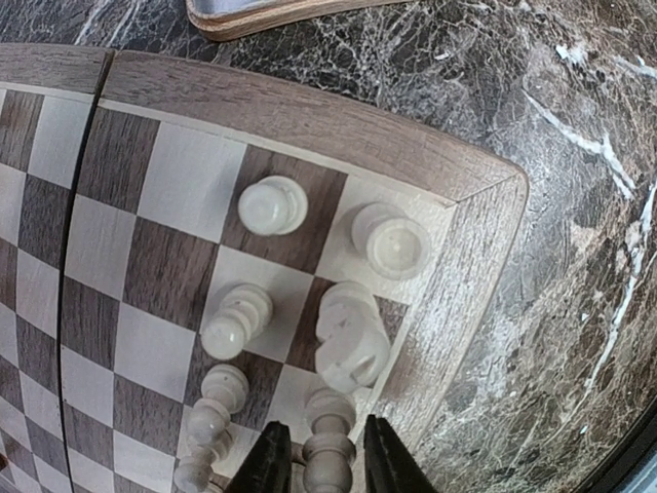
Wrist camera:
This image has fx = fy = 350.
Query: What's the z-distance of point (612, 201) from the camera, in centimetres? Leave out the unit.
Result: 11.6
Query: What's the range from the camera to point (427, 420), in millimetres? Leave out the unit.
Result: 109
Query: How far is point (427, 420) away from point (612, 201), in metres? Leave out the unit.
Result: 0.121
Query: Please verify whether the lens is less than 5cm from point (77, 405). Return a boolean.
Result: false
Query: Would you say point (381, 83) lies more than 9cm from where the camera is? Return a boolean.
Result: true
